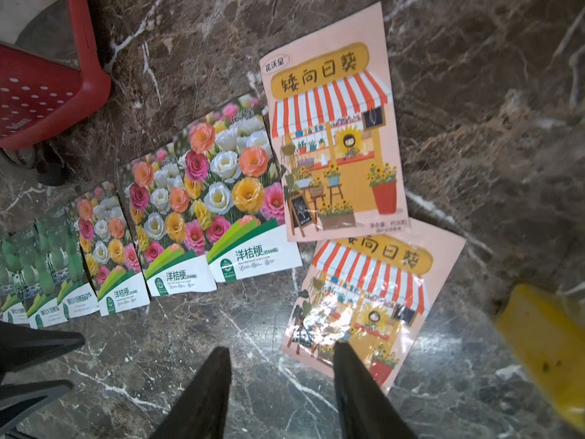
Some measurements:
**Question:** is the camera less than 35 centimetres away from pixel (272, 132)
1: Yes 2: No
**Answer:** 1

**Question:** Along the viewing direction, how far away is pixel (87, 124)?
1: 16.6 centimetres 2: 33.6 centimetres
**Answer:** 2

**Question:** checking depth order, pixel (99, 116) or pixel (538, 211) nearer the camera?
1: pixel (99, 116) 2: pixel (538, 211)
**Answer:** 2

